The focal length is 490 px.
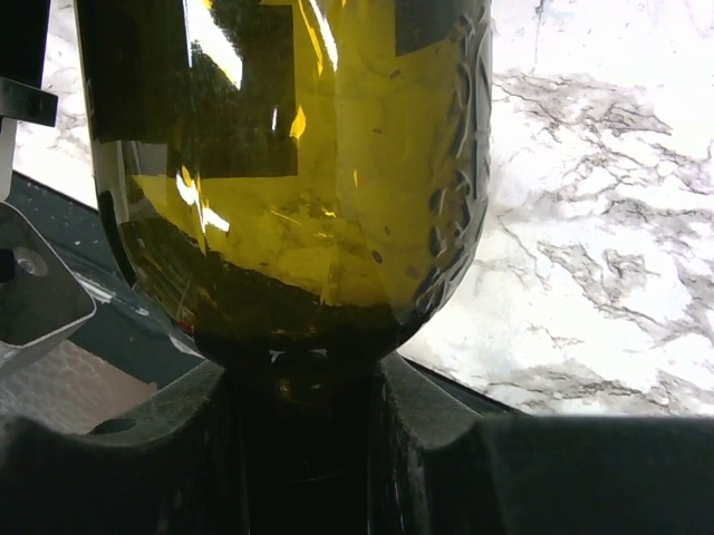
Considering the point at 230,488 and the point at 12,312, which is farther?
the point at 12,312

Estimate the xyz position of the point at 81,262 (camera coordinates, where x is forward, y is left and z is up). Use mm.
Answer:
(409, 241, 4)

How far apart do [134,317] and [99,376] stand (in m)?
0.07

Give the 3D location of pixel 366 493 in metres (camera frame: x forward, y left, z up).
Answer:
(0.118, -0.002, -0.055)

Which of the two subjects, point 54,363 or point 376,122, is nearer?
point 376,122

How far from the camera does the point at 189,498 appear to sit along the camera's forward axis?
63mm

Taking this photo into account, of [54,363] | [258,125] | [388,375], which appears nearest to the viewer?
[258,125]

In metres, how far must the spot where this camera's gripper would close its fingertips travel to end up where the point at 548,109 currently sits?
0.24

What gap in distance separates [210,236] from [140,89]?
2.7 cm

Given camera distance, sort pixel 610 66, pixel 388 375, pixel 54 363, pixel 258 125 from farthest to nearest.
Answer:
pixel 54 363
pixel 610 66
pixel 388 375
pixel 258 125

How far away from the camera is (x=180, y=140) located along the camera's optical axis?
0.257 ft

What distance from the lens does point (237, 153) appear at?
78 millimetres

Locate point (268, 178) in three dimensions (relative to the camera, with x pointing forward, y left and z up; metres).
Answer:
(0.079, 0.015, 0.015)

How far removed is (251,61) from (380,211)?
0.104 ft

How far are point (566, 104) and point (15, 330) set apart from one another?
0.32 metres

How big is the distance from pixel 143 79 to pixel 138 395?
15.96 inches

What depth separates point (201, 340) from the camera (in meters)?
0.09

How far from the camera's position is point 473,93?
91 mm

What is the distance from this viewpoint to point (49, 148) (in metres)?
0.39

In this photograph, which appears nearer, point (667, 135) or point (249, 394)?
point (249, 394)

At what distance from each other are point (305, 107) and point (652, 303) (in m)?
0.32

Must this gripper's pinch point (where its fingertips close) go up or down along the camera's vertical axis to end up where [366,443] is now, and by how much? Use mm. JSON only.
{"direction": "down", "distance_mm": 19}

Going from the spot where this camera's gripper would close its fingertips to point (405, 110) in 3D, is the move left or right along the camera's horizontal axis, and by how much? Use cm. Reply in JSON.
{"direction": "right", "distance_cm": 2.1}

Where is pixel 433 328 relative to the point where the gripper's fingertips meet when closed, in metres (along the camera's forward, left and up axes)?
(0.208, -0.069, -0.024)

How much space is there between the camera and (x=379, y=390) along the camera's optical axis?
0.312ft

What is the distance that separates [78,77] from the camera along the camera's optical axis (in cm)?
37.7

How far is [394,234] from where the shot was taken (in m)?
0.09
